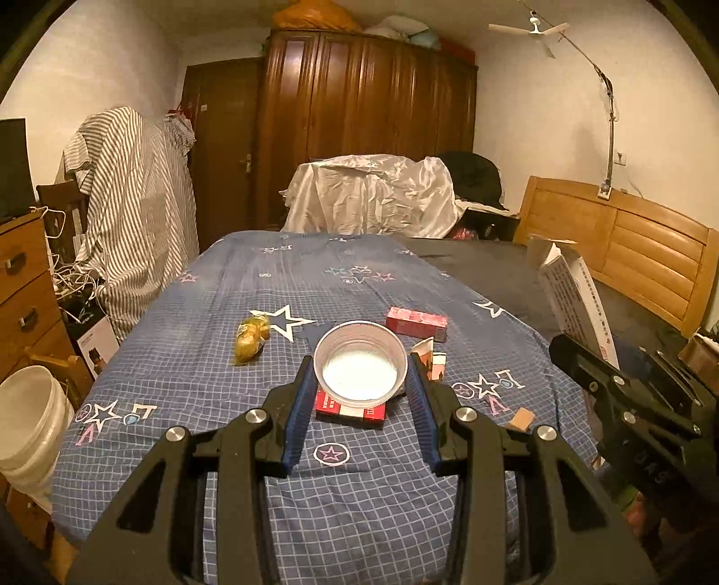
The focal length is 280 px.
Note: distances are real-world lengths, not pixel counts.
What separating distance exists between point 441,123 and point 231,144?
194.0cm

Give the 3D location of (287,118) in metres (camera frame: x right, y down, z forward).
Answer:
(-0.570, -1.391, 1.736)

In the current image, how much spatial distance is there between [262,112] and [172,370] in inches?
83.03

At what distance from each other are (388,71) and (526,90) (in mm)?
1141

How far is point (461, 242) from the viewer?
1547 millimetres

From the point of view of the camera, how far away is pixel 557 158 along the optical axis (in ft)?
4.257

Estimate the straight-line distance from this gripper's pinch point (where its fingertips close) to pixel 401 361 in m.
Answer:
0.020

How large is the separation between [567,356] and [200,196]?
2.834 metres

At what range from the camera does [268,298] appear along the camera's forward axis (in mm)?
644

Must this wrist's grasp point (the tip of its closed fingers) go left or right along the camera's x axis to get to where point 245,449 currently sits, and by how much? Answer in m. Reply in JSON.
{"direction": "left", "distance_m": 0.031}

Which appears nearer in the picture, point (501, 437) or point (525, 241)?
point (501, 437)

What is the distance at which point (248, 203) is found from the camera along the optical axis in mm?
2383

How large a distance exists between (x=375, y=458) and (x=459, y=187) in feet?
6.137

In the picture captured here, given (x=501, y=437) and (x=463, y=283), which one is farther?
(x=463, y=283)

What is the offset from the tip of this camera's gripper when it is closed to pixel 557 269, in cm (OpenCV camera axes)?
(11.4, -5.2, 0.0)

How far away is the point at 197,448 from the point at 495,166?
245.4 cm

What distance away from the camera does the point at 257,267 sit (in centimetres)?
82.1

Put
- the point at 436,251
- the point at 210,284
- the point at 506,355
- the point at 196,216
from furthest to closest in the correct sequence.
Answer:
the point at 196,216
the point at 436,251
the point at 210,284
the point at 506,355

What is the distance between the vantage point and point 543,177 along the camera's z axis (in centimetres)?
145.0

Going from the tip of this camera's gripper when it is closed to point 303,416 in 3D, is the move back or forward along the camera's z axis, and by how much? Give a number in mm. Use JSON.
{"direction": "back", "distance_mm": 40}

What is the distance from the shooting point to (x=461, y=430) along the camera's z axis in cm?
7.6

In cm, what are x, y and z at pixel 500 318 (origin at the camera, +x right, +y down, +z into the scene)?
(36.6, 4.9, 66.6)

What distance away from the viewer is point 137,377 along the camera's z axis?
1.039 feet

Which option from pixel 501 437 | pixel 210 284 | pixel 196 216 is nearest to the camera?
pixel 501 437

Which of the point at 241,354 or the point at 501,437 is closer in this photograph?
the point at 501,437

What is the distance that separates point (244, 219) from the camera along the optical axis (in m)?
2.431

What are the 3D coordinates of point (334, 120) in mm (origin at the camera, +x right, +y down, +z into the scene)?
(-219, -1404, 1827)
